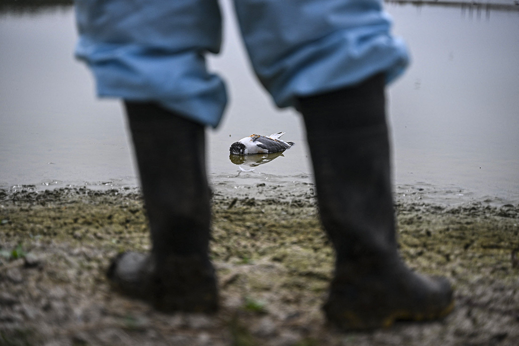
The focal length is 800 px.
Tell me: the white and gray gull at x=260, y=144 or the spot at pixel x=385, y=60, which is nearer the camera?
The spot at pixel x=385, y=60.
how far away is the spot at pixel x=361, y=97 from the camera in this shot
Measure in centimeters.
215 cm.
Could you estimate how far the spot at pixel x=272, y=45 is from the camera (centimeters)?
212 cm.
